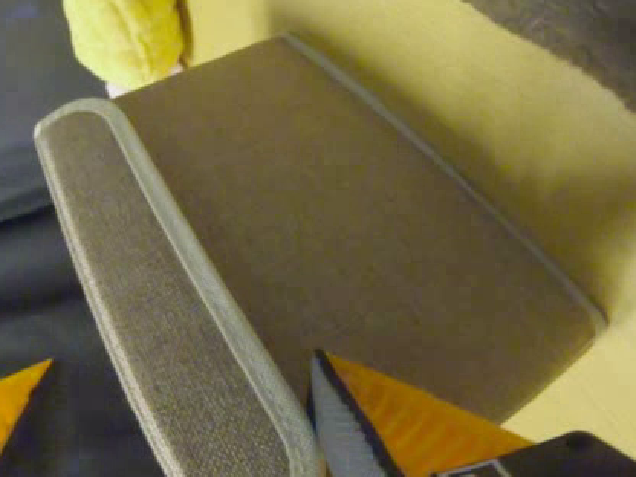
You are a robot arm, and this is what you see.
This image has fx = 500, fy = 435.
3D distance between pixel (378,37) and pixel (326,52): 0.057 meters.
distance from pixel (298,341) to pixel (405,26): 0.170 meters.
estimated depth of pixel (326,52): 0.290 meters.
